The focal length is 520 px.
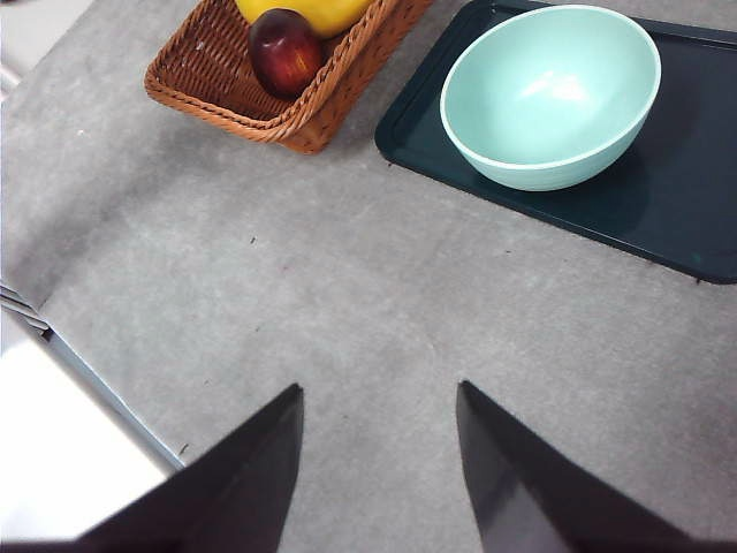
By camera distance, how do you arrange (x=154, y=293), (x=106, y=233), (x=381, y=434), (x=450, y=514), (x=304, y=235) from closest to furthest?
(x=450, y=514), (x=381, y=434), (x=304, y=235), (x=154, y=293), (x=106, y=233)

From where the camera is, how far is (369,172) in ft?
1.306

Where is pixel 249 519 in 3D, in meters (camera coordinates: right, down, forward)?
(-0.021, 0.040, 0.086)

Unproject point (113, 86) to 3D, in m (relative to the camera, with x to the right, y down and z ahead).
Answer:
(-0.295, -0.210, 0.582)

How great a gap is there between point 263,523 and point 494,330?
9.25 inches

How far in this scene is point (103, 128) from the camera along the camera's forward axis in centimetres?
55.4

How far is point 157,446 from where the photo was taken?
1.183ft

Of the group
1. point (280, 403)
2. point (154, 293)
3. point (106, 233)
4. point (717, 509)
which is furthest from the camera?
point (106, 233)

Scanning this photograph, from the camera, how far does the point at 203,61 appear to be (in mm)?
473

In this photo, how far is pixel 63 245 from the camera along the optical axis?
491 mm

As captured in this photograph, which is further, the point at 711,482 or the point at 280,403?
the point at 711,482

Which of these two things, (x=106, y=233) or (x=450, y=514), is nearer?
(x=450, y=514)

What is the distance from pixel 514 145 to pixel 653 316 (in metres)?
0.144

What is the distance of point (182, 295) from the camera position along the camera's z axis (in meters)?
0.410

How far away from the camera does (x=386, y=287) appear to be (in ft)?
1.142

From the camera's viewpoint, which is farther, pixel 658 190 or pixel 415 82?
pixel 415 82

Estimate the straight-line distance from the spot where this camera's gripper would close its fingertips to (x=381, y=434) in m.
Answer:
0.194

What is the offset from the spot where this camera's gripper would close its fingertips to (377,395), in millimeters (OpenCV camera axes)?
(-1, 44, 194)

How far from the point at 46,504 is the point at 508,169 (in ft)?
1.277

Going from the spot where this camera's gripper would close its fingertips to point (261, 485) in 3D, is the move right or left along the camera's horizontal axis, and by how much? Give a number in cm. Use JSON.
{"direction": "left", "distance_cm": 2.1}

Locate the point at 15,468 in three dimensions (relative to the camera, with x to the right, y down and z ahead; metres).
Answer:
(-0.276, 0.147, 0.395)

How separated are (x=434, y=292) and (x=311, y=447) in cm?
12.3

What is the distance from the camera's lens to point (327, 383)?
1.092ft

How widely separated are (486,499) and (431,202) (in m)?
0.285

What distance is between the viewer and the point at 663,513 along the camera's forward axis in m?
0.244

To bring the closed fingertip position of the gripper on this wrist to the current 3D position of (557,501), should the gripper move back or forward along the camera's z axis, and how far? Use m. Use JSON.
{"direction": "back", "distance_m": 0.050}

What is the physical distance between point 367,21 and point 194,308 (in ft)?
0.816
